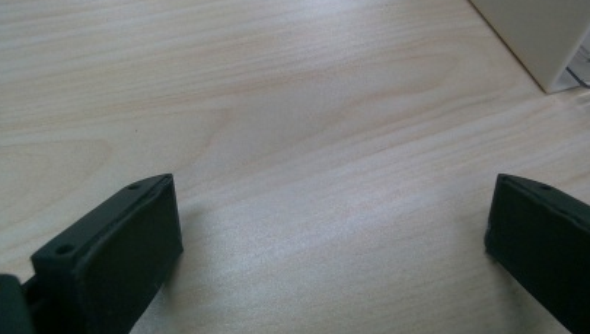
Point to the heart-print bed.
Not in frame.
What depth would a depth sensor at the camera report for the point at (217,123)? Answer in meters.
0.152 meters.
How far away does the point at (128,127) sit from the point where this was shot? Answer in meters.
0.153 meters.
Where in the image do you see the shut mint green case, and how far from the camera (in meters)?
Shut mint green case not found.
